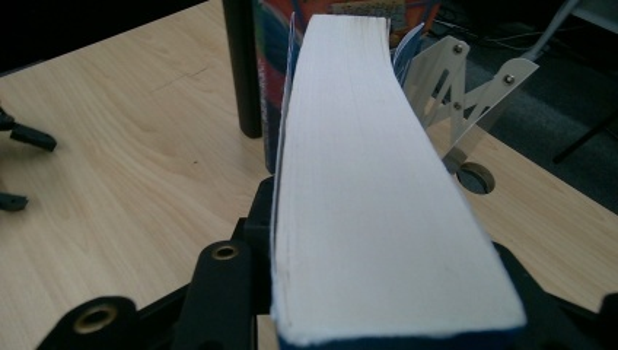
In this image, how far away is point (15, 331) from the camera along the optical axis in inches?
10.80

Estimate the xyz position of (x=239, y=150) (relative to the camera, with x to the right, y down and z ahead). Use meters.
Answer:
(-0.086, -0.030, 0.400)

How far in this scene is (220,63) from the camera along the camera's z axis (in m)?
0.489

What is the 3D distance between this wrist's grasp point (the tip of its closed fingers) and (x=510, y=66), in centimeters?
25.2

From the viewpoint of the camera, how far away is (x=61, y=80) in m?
0.444

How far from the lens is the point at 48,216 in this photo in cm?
33.4

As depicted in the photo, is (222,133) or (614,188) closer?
(222,133)

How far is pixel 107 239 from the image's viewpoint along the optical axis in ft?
1.065

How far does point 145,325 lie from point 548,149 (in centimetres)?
166.0

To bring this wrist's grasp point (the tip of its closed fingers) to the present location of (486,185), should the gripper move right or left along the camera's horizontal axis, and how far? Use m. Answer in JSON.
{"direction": "right", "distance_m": 0.218}

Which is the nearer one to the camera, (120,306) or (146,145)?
(120,306)

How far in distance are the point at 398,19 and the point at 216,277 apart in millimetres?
293

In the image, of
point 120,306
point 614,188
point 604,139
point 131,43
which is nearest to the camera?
point 120,306

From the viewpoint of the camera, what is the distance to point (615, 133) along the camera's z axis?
4.598 ft

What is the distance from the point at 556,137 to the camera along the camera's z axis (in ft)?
4.520

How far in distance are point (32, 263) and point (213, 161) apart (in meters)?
0.201

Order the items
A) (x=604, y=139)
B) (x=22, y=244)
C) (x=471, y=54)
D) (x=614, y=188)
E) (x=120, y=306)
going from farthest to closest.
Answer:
(x=471, y=54) > (x=604, y=139) > (x=614, y=188) > (x=22, y=244) > (x=120, y=306)

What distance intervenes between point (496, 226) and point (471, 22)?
1.885 metres

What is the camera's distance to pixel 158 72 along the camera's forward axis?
0.469 metres

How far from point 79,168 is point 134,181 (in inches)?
2.75

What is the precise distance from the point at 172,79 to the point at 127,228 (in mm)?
235

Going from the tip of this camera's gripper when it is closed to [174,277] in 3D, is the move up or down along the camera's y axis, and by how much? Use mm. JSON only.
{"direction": "down", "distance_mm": 94}

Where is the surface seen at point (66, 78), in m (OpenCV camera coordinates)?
(-0.345, -0.138, 0.448)

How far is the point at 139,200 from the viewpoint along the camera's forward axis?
35.1 centimetres

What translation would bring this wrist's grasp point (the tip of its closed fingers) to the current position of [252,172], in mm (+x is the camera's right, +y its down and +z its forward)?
(-76, -9, 271)

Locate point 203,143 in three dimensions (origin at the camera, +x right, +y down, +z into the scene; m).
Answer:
(-0.133, -0.040, 0.402)

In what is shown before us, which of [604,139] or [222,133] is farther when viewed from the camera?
[604,139]
